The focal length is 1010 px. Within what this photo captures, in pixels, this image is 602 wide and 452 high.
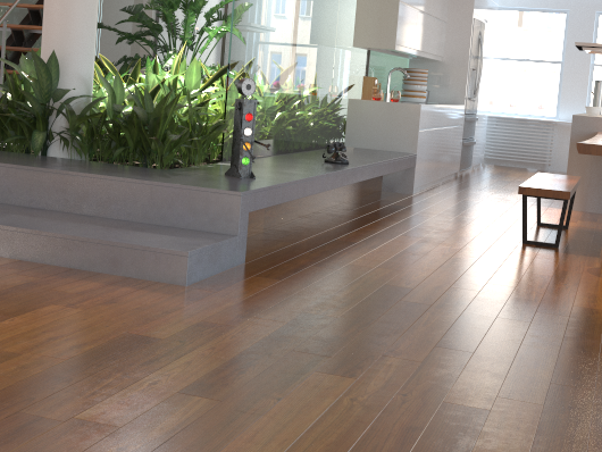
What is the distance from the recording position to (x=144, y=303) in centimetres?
405

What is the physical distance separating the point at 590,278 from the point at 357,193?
307cm

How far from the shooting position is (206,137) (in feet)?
20.1

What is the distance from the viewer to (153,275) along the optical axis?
14.7ft

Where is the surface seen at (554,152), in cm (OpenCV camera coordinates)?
(340, -99, 1363)

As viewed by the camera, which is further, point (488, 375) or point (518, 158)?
point (518, 158)

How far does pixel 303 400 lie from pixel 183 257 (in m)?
1.55

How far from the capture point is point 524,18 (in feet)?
44.9

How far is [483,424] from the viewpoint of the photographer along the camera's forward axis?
9.72 ft

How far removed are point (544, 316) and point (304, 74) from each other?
12.8 feet

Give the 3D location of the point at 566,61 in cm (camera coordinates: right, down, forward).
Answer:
(353, -219, 1345)

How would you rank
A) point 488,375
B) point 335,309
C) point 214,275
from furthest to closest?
point 214,275
point 335,309
point 488,375

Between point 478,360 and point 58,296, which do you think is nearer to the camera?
point 478,360

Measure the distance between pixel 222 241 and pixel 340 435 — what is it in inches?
84.4

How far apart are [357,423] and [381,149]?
6.42m

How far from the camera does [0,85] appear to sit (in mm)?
6134

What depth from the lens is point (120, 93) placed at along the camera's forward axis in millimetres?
6064

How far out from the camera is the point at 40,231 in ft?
15.3

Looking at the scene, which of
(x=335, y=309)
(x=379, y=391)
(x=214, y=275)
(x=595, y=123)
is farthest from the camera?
(x=595, y=123)

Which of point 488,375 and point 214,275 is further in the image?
point 214,275

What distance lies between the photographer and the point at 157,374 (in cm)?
315

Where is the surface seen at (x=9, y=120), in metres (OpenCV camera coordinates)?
(-1.79, -0.64, 6.09)

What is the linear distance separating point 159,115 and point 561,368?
2968 millimetres
